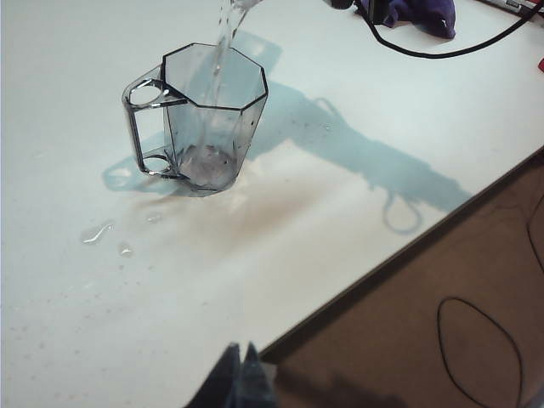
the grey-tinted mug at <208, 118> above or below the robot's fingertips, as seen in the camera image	Above
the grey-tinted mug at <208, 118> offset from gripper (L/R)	Left 4.5 centimetres
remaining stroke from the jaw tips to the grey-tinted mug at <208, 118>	21.5 centimetres
